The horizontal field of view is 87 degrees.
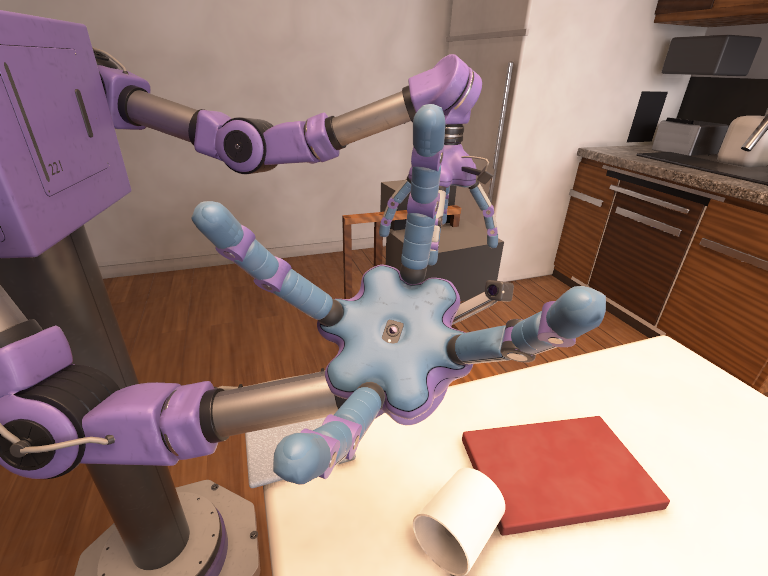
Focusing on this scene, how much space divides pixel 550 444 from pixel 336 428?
0.622 m

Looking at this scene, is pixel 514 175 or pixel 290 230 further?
pixel 290 230

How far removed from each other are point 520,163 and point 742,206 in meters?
1.108

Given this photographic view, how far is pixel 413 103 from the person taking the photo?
684mm

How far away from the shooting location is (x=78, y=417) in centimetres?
43.1

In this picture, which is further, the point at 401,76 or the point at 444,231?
the point at 401,76

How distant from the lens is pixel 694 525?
0.624 meters

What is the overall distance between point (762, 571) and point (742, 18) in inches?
105.34

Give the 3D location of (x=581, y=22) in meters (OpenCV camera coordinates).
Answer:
(1.085, -1.459, 2.228)

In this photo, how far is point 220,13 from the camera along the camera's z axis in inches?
94.31

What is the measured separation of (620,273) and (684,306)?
41.4 centimetres

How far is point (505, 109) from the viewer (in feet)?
7.774

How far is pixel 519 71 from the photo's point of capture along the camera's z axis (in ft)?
7.357

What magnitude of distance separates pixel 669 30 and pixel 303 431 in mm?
3266

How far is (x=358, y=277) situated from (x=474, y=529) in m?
2.480

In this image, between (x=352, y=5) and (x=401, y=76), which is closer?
(x=352, y=5)

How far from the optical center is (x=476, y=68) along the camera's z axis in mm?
2599

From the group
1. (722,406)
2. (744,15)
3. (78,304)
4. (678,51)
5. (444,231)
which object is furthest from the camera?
(678,51)

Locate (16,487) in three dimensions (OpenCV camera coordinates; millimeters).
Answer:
(-1320, 717, 1457)

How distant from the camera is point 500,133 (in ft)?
7.974

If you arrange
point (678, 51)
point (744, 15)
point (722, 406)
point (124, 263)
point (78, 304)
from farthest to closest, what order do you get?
point (124, 263) → point (678, 51) → point (744, 15) → point (722, 406) → point (78, 304)

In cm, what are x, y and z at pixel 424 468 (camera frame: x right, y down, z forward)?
(7.0, 31.1, 70.0)

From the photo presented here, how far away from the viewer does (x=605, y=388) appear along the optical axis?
88.8cm
